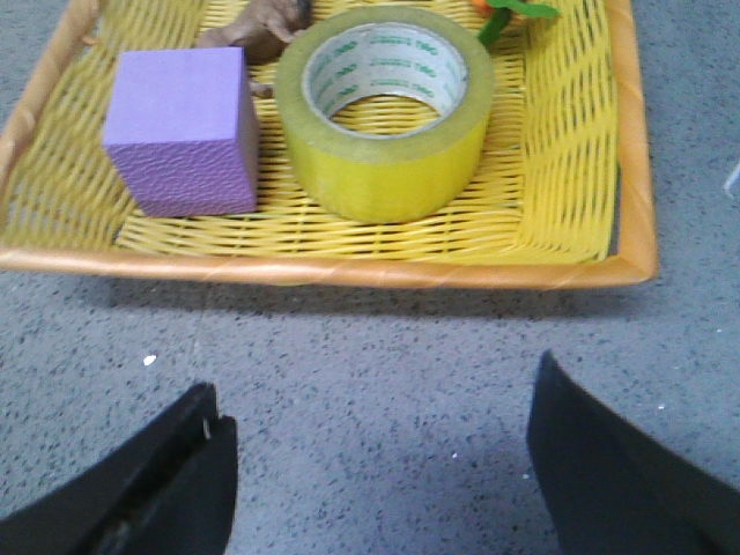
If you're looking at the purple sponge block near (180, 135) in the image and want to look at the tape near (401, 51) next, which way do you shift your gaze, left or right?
right
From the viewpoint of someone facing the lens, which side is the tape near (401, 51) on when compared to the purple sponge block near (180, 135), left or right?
left
